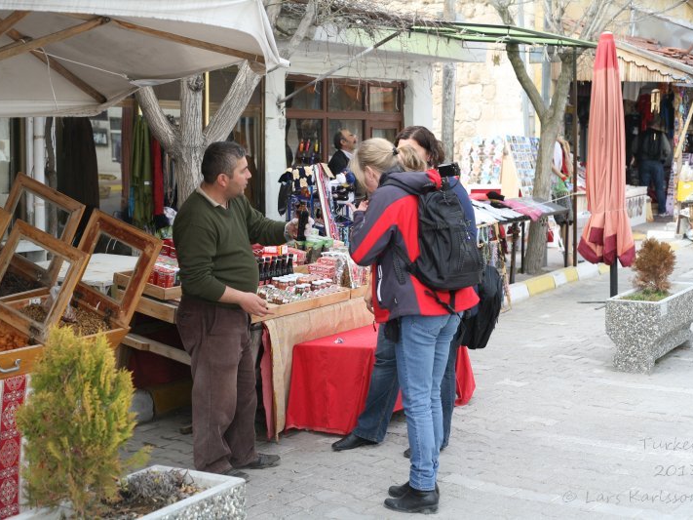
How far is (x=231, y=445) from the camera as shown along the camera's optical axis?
17.4 feet

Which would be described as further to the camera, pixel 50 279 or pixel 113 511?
pixel 50 279

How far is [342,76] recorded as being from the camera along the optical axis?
12.9 meters

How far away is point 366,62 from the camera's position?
13.4m

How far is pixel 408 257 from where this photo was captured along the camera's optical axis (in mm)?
4557

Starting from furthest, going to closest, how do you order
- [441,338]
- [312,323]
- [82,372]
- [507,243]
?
[507,243] → [312,323] → [441,338] → [82,372]

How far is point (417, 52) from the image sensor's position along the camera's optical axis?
1228 cm

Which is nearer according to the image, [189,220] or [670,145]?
[189,220]

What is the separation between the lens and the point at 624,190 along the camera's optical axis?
32.5 ft

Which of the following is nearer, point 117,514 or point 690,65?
point 117,514

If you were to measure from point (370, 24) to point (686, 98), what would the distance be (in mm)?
12505

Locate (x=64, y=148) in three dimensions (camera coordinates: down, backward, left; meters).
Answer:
(-1.14, -9.52, 2.90)

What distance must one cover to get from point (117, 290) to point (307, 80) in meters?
7.46

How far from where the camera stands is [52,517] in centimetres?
318

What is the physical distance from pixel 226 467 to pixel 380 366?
1.13 metres

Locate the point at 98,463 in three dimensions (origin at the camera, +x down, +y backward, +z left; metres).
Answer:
(0.68, -3.09, 0.83)

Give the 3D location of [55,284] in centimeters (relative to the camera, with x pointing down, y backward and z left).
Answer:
(13, -483, 152)

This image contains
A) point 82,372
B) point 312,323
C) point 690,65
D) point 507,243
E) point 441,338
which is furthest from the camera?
point 690,65

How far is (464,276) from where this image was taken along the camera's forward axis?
15.0 feet

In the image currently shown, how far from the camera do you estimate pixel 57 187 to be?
372 inches

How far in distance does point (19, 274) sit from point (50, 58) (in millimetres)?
1332

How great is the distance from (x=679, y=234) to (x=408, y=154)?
13512 millimetres

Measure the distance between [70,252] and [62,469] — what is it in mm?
1738
